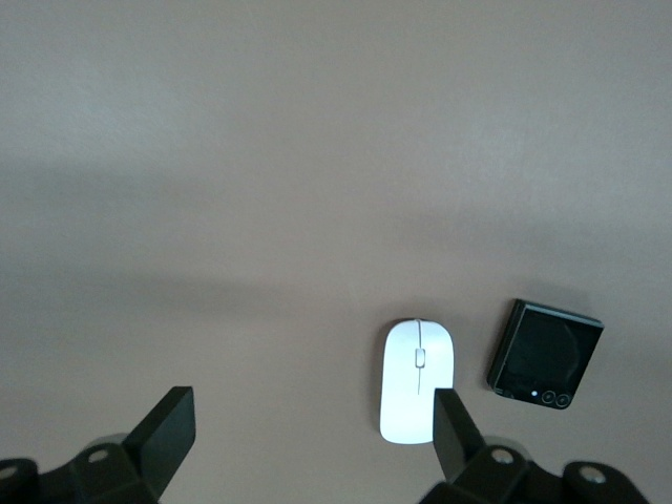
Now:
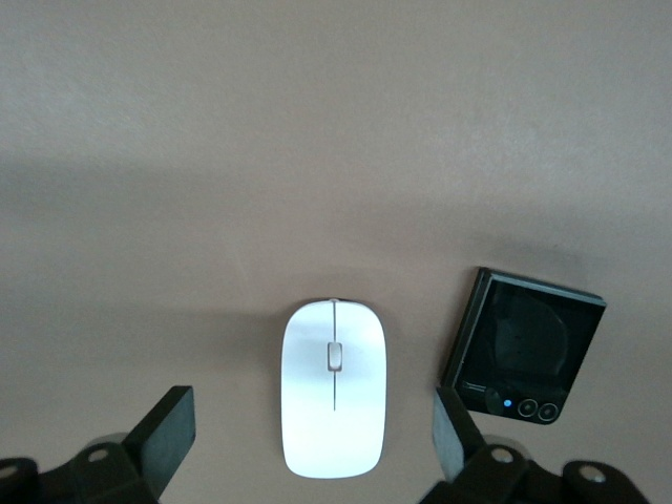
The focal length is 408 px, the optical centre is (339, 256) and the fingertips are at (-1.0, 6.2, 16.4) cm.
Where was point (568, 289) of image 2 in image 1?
[577, 315]
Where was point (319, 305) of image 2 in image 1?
[409, 323]
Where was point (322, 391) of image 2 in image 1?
[411, 382]
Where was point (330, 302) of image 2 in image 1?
[416, 321]
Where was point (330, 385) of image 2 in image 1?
[416, 377]
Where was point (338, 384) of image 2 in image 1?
[421, 377]
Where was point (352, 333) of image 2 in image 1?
[432, 343]
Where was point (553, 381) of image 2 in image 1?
[566, 380]
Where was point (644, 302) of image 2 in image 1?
[632, 324]
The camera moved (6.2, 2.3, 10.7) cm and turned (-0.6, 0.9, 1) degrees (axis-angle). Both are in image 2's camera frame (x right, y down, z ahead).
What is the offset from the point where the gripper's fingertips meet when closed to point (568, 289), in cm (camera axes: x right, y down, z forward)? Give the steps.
Match in image 1: (577, 315)
Lens distortion: small
Corrected for the turn = (577, 315) rotated by (0.6, -0.9, -1) degrees = (569, 306)
Parallax in y = 306 - 289 = 17 px
Pixels from centre = 306 - 256 = 50 px
Depth = (focal length * move down - pixels from centre * move ahead) / parallax = (408 * 2.3 - 50 * 10.7) / 17 = (938.4 - 535) / 17 = 403.4 / 17 = 23.7 cm
Right of the camera = (x - centre x) * depth / focal length = (568 - 339) * 23.7 / 408 = 13.3 cm
Down from the camera = (y - centre y) * depth / focal length = (289 - 256) * 23.7 / 408 = 1.9 cm
From the fingertips = (right, down, depth) - fingertips = (13.3, 1.9, 23.7) - (-1.0, 6.2, 16.4) = (14.3, -4.3, 7.3) cm
Between the fingers? no
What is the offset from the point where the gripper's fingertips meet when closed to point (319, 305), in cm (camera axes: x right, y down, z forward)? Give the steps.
Match in image 1: (409, 323)
Lens distortion: small
Corrected for the turn = (409, 323) rotated by (0.6, -0.9, -1) degrees = (403, 317)
Parallax in x = 403 - 319 = 84 px
Pixels from centre = 403 - 339 = 64 px
Depth = (focal length * move right - pixels from centre * move ahead) / parallax = (408 * 6.2 - 64 * 10.7) / 84 = (2529.6 - 684.8) / 84 = 1844.8 / 84 = 22.0 cm
Right of the camera = (x - centre x) * depth / focal length = (319 - 339) * 22.0 / 408 = -1.1 cm
Down from the camera = (y - centre y) * depth / focal length = (305 - 256) * 22.0 / 408 = 2.6 cm
From the fingertips = (right, down, depth) - fingertips = (-1.1, 2.6, 22.0) - (-1.0, 6.2, 16.4) = (-0.1, -3.6, 5.6) cm
Between the fingers? no
